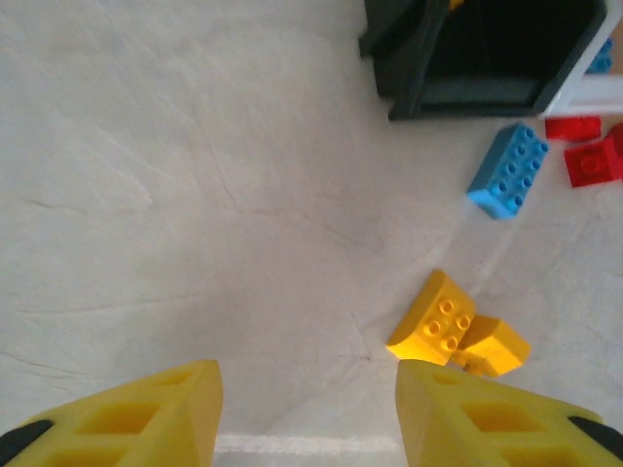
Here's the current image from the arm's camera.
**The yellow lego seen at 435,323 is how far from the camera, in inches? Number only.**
9.1

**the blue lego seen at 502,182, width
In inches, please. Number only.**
1.4

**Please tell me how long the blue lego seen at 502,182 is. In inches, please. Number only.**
2.6

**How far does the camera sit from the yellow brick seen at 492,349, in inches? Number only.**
9.3

